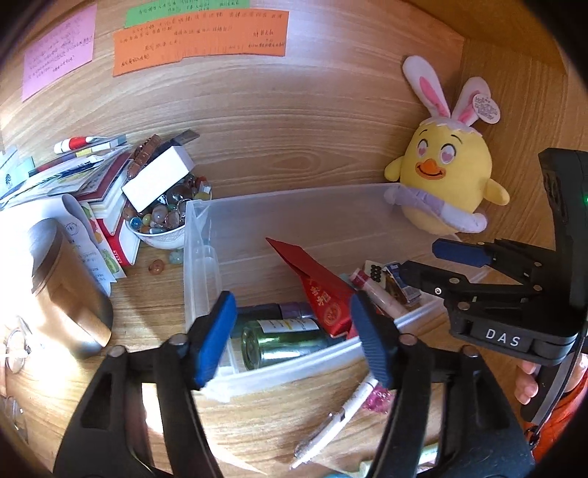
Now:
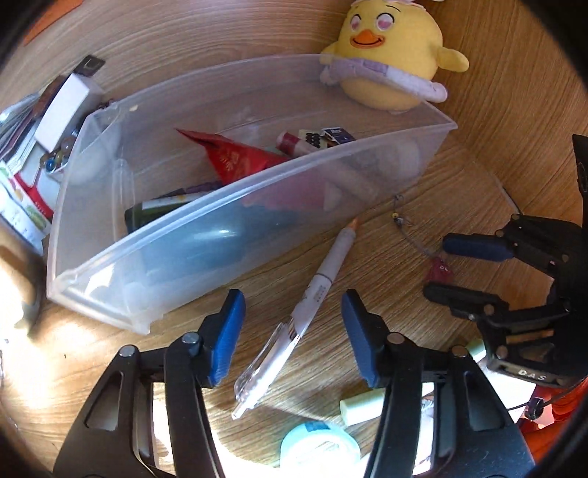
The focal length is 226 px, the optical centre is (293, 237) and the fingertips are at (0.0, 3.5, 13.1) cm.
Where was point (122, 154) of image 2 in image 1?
[210, 239]
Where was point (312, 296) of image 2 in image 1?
[359, 396]
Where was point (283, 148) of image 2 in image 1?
[355, 283]
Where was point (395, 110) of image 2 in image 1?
[442, 235]
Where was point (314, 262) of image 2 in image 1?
[363, 371]
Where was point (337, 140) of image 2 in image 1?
[394, 278]
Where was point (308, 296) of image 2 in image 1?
[357, 396]
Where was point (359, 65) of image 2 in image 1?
[420, 200]
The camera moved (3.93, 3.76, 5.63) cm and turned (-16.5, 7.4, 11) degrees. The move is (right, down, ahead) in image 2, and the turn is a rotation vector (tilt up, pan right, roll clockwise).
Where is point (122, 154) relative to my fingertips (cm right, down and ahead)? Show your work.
Match in image 1: (210, 239)
Lens distortion: too large to triangulate
Estimated depth ≈ 15.3 cm
Right of the camera ≈ -15.7 cm
Down from the camera ≈ -7.7 cm
From the fingertips = (right, down, depth) - fingertips = (-15.7, -7.7, 15.3) - (0.0, 3.5, 13.1) = (-15.7, -11.2, 2.2) cm
Would closing now pinch that exact spot? no
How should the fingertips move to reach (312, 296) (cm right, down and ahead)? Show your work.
Match in image 1: (359, 396)
Lens distortion: too large to triangulate
Estimated depth ≈ 11.8 cm
Right of the camera = (x - centre x) * depth / focal length = (312 - 293) * 11.8 / 226 = 1.0 cm
Down from the camera = (y - centre y) * depth / focal length = (296 - 237) * 11.8 / 226 = 3.1 cm
From the fingertips = (right, down, depth) - fingertips = (1.0, 3.1, 11.8) - (0.0, 3.5, 13.1) = (1.0, -0.4, -1.3) cm
Would closing now pinch that exact spot? yes
